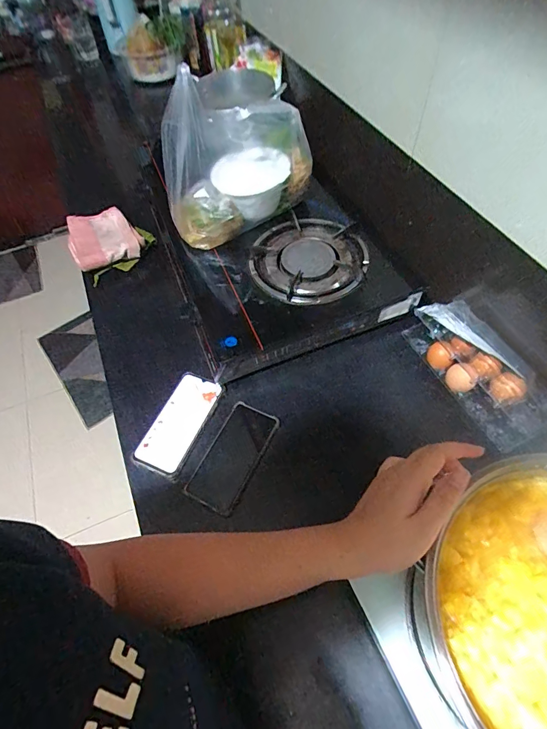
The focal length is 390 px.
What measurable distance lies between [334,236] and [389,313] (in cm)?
16.6

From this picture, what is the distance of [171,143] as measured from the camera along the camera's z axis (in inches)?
24.58

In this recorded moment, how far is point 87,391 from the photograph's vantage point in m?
1.645

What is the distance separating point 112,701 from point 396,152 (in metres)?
0.745

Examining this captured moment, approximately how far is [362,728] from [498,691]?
7.95 inches

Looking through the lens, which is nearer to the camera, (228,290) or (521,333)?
(521,333)

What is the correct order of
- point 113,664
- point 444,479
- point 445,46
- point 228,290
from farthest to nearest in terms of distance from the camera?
point 228,290 → point 445,46 → point 444,479 → point 113,664

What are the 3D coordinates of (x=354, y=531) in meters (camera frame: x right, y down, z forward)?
(0.069, 0.142, 0.329)

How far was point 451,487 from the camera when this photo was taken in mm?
312

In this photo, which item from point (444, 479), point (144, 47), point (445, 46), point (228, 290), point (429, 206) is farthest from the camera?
point (144, 47)

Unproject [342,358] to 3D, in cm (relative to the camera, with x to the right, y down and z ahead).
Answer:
(11.9, -1.0, 66.7)

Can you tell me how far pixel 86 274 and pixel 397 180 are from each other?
633 millimetres

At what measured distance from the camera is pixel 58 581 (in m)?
0.219

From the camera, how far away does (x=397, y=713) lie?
417 millimetres

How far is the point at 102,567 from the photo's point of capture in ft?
1.090

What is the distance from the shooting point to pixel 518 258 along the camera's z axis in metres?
0.625

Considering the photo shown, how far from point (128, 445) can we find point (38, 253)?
1.887 metres

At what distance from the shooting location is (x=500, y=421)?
22.57 inches

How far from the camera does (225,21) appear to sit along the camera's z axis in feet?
3.082

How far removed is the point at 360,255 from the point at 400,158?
6.54 inches

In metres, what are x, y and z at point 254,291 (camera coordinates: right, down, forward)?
(-0.040, -0.155, 0.828)

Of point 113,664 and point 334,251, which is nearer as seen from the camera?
point 113,664

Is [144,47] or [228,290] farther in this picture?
[144,47]
